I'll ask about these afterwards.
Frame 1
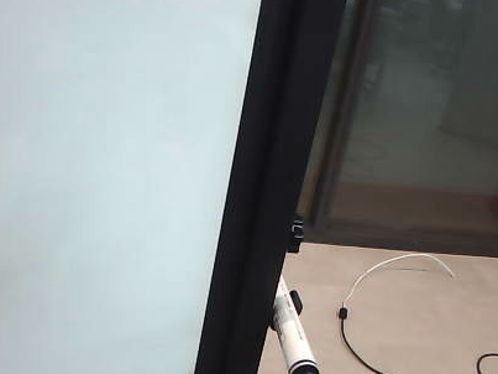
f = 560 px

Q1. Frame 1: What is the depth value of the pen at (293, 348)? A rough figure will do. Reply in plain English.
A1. The image puts the pen at (293, 348) at a depth of 0.3 metres.

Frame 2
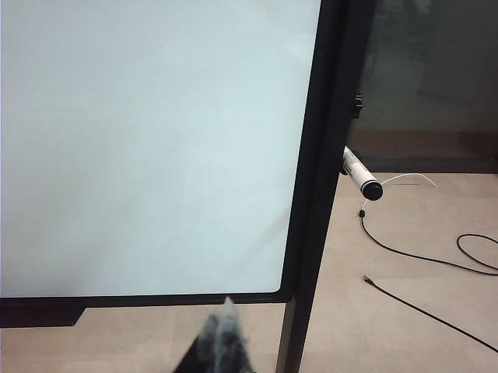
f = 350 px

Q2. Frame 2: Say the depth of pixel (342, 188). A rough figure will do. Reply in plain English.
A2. The camera is separated from pixel (342, 188) by 2.0 metres.

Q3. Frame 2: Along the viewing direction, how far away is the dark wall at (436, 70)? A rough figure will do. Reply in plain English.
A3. The distance between the lens and the dark wall at (436, 70) is 2.0 metres.

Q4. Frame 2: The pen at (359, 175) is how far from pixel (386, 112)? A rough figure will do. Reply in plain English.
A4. The distance from pixel (386, 112) to the pen at (359, 175) is 1.9 metres.

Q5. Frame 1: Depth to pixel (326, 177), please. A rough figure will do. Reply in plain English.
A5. The depth of pixel (326, 177) is 2.1 metres.

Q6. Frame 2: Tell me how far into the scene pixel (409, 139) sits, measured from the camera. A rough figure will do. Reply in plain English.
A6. From where the picture was taken, pixel (409, 139) is about 2.2 metres away.

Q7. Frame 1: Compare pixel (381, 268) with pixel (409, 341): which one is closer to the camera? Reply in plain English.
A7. In the depth comparison of pixel (381, 268) and pixel (409, 341), the closer one is pixel (409, 341).

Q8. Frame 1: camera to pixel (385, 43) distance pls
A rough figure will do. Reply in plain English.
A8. Relative to the camera, pixel (385, 43) sits at a depth of 1.9 metres.

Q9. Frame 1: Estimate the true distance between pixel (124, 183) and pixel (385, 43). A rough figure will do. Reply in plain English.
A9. Going straight from pixel (124, 183) to pixel (385, 43) covers 1.8 metres.

